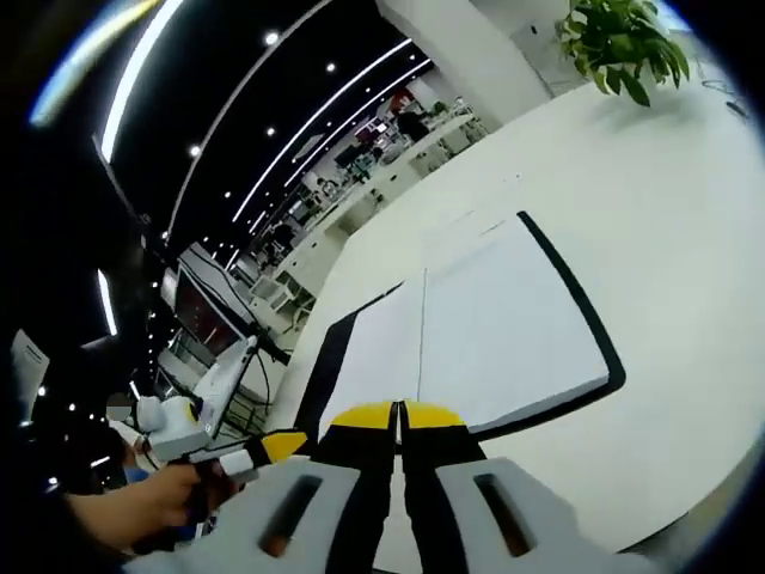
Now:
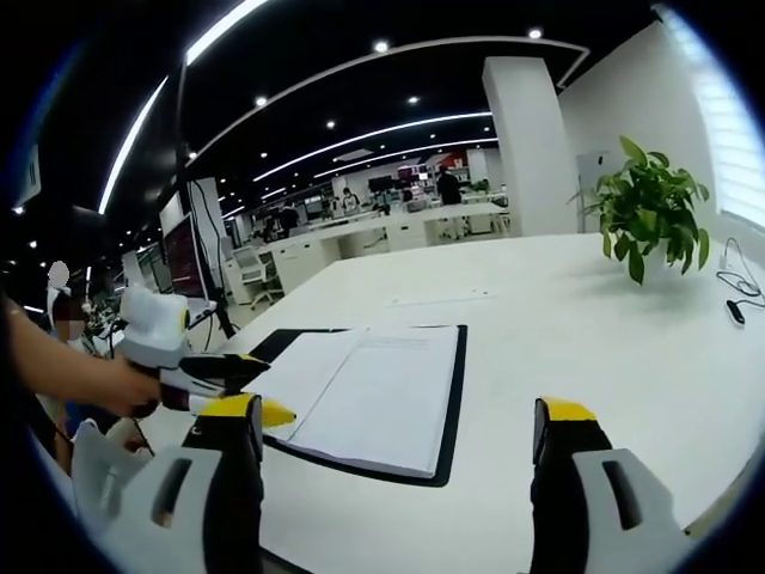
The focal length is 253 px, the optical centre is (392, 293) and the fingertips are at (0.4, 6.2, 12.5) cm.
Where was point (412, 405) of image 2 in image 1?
[533, 310]
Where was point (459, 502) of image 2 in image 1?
[652, 389]
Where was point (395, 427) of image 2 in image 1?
[531, 345]
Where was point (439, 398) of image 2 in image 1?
[554, 287]
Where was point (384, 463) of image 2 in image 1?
[550, 394]
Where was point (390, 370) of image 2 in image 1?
[479, 290]
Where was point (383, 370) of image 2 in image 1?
[471, 295]
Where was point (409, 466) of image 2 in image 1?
[580, 383]
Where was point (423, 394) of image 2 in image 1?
[534, 292]
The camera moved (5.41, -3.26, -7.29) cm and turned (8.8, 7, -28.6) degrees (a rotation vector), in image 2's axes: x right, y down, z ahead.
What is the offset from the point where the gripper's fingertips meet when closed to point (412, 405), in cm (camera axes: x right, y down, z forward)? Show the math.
Match in image 1: (533, 310)
Lens distortion: too large to triangulate
Depth by eye: about 29.9 cm
Right of the camera: about 2.6 cm
Down from the camera: about 14.3 cm
From the fingertips = (right, down, depth) - fingertips = (2.6, 14.3, 29.9) - (0.4, 6.2, 12.5) = (2.2, 8.1, 17.4) cm
Between the fingers? no
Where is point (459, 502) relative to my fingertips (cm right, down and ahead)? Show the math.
Match in image 1: (652, 389)
Lens distortion: too large to triangulate
Depth by eye: about 17.1 cm
Right of the camera: about 6.3 cm
Down from the camera: about 19.8 cm
From the fingertips = (right, down, depth) - fingertips = (6.3, 19.8, 17.1) - (0.4, 6.2, 12.5) = (5.9, 13.6, 4.6) cm
Between the fingers? no
